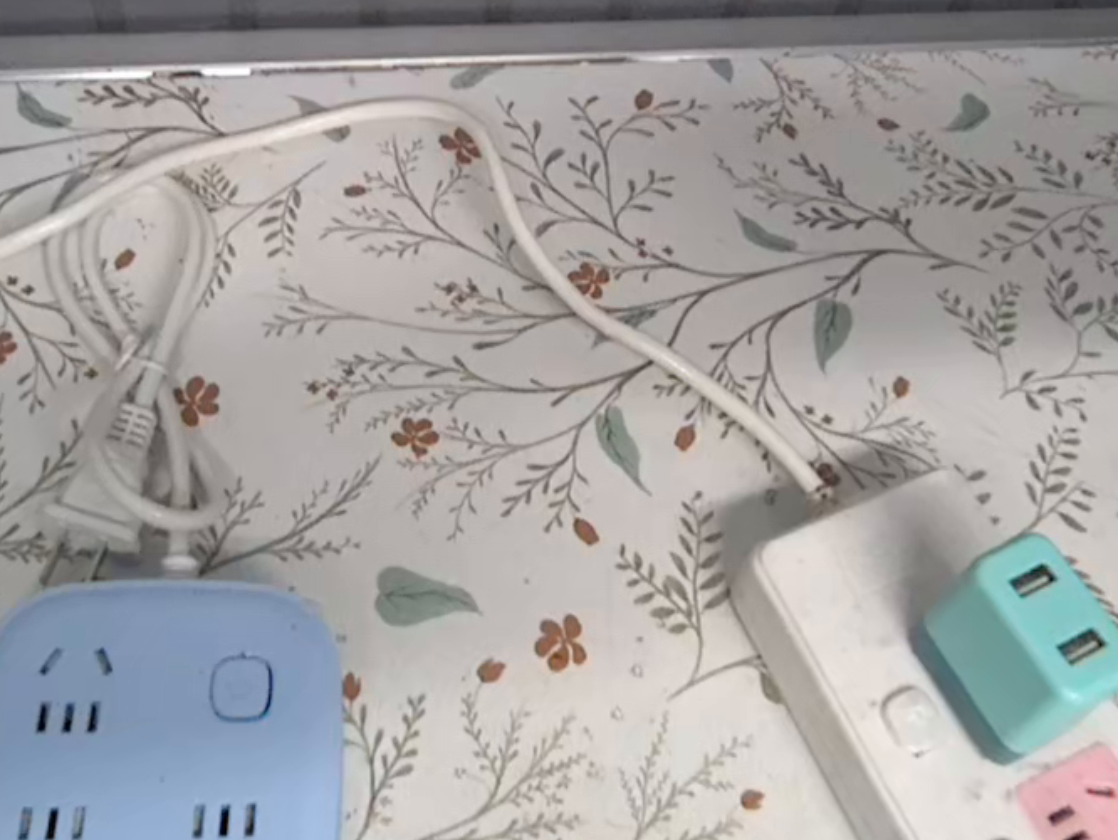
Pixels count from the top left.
Input: I'd like the distance from the camera to the white power strip seen at 841,585. (Unit: mm)
Output: around 333 millimetres
Input: I'd like to know the width of the teal plug seen at 1019,642. (Unit: mm)
Output: around 45 millimetres
Input: Can you tell how far the teal plug seen at 1019,642 is from the camera in mm?
Output: around 280 millimetres
Input: Depth reading at the blue square socket block seen at 146,760 in mm?
Output: around 291 millimetres
